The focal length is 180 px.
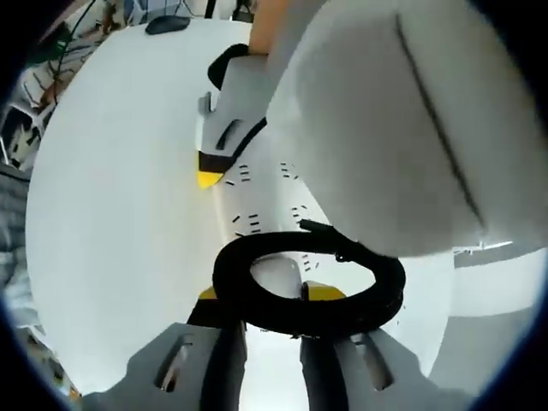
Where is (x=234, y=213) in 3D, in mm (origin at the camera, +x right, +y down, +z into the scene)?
(-33, 7, 152)

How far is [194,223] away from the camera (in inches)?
6.22

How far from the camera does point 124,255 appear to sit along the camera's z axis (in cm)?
12.3

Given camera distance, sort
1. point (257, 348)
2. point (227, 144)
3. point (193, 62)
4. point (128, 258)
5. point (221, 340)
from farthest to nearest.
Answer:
1. point (193, 62)
2. point (257, 348)
3. point (128, 258)
4. point (227, 144)
5. point (221, 340)

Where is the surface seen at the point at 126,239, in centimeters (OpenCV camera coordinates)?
(-13.8, 3.2, 12.7)

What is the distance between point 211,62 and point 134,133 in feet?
0.543

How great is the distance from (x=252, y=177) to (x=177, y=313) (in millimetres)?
147

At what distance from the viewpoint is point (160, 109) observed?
16.4 centimetres

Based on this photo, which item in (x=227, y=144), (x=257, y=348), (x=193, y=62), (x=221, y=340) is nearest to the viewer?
(x=221, y=340)

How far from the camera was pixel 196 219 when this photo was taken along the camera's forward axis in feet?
0.523

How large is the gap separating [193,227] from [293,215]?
93mm

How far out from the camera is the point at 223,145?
0.330 ft

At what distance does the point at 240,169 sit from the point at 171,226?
0.083m

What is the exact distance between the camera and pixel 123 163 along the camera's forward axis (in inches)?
5.44

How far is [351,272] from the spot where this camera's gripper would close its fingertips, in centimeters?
12.7

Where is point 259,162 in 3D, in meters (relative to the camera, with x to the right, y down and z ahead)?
(-0.012, -0.039, 0.163)

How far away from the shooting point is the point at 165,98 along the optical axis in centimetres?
16.9

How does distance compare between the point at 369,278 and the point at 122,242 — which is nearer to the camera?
the point at 122,242

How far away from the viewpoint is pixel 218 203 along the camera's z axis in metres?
0.157

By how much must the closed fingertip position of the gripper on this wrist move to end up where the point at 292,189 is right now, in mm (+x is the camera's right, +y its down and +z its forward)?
(7, -70, 46)

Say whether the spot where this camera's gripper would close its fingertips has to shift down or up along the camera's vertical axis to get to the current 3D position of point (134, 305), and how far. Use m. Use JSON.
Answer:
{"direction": "down", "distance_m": 0.040}

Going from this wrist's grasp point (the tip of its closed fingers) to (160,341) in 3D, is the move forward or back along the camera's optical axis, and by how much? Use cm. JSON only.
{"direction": "back", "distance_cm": 8.3}

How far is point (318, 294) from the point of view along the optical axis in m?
0.093

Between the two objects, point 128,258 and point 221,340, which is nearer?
point 221,340

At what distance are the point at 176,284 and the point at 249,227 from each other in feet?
0.290

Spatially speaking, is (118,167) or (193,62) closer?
(118,167)

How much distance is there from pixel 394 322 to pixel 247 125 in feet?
1.284
